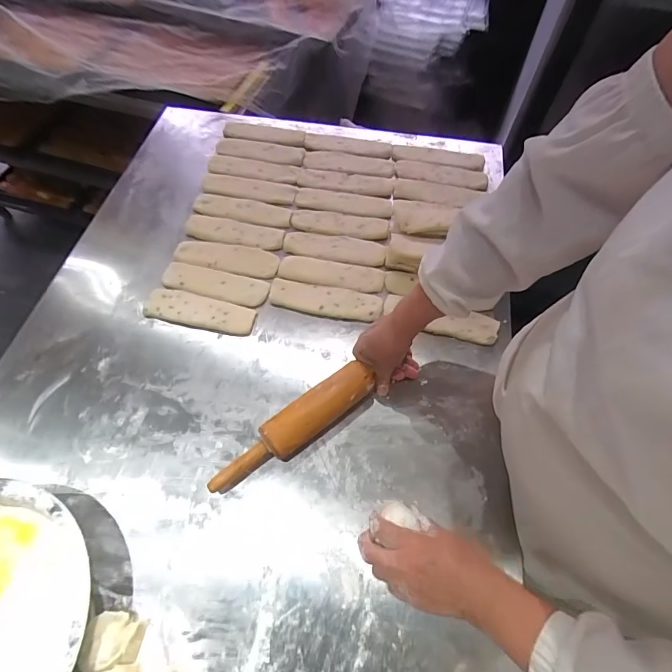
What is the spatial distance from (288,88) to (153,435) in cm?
96.8

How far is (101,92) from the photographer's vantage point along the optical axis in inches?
39.07

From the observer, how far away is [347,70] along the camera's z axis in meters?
1.088

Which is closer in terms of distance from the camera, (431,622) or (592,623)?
(592,623)

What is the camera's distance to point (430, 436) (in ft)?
1.781

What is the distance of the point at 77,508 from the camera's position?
503mm

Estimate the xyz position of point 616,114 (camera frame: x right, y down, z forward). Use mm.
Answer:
(195, -154, 259)

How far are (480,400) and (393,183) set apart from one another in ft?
1.576

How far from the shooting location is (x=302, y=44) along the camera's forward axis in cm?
99.8

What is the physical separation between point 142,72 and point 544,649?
140.7cm

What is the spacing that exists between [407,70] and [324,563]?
1.271m

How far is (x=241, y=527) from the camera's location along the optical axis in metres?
0.483

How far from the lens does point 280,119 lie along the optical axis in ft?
2.902

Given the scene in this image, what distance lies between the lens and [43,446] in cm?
55.2

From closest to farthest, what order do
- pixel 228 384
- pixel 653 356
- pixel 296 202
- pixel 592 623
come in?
pixel 653 356
pixel 592 623
pixel 228 384
pixel 296 202

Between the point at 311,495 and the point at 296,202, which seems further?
the point at 296,202

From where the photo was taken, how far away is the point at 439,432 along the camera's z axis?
1.785 feet

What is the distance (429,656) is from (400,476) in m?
0.192

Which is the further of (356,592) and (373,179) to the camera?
(373,179)

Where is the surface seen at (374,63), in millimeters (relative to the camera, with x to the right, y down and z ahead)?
(113, -802, 1095)

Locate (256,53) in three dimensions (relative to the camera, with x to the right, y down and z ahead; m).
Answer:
(-0.215, -0.762, 1.005)

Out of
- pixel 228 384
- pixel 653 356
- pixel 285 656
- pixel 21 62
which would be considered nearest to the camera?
pixel 653 356

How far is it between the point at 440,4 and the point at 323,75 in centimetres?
36.6
